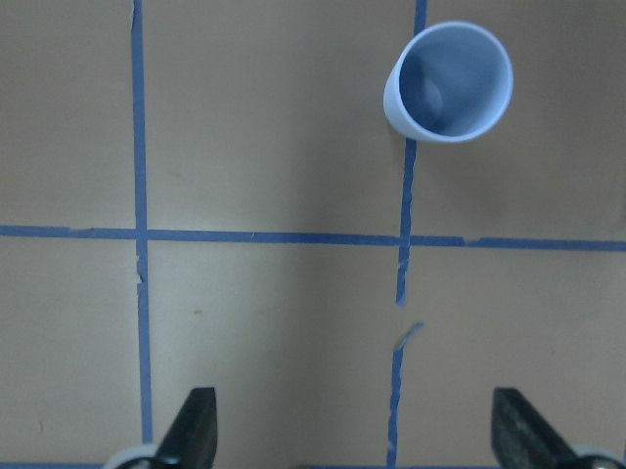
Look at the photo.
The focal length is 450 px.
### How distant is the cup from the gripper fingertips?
31.8 cm

